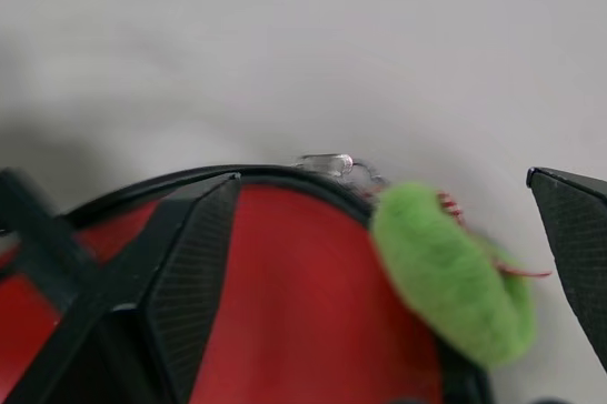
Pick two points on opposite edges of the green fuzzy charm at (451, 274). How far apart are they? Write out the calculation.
Actual span ≈ 6.3 cm
Edge pixels: (376, 210), (531, 343)
Span in the image = sqrt((531 - 376)^2 + (343 - 210)^2) = 204 px
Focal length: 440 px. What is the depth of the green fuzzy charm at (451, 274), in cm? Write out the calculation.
Depth = focal length * actual span / span in the image = 440 * 6.3 / 204 = 13.6 cm
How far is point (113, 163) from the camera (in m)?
0.201
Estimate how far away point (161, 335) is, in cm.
6.2
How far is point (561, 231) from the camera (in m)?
0.090
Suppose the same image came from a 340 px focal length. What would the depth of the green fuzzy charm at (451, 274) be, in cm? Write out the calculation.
Depth = focal length * actual span / span in the image = 340 * 6.3 / 204 = 10.5 cm
